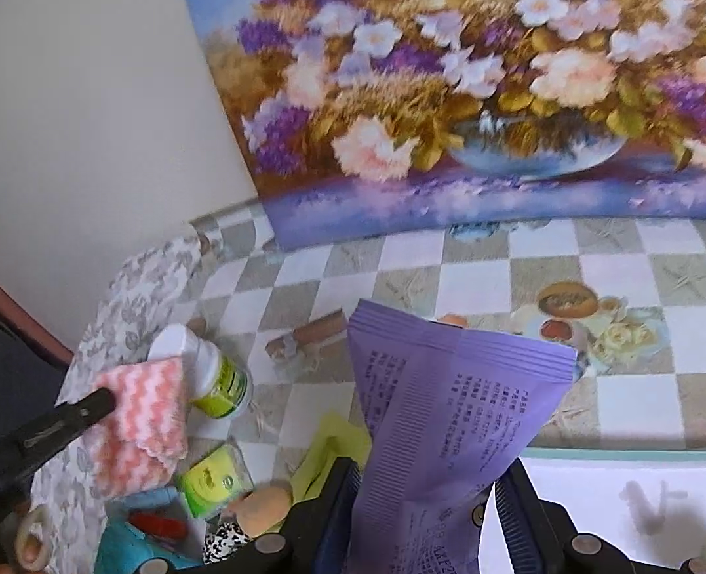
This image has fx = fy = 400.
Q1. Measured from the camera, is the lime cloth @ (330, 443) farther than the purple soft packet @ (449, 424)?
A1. yes

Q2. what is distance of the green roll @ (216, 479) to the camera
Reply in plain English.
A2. Looks like 310 millimeters.

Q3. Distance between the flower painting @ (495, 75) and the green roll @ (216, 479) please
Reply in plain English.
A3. About 430 millimeters, straight-line.

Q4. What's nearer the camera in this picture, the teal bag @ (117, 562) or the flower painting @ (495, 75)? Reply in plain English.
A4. The teal bag is closest.

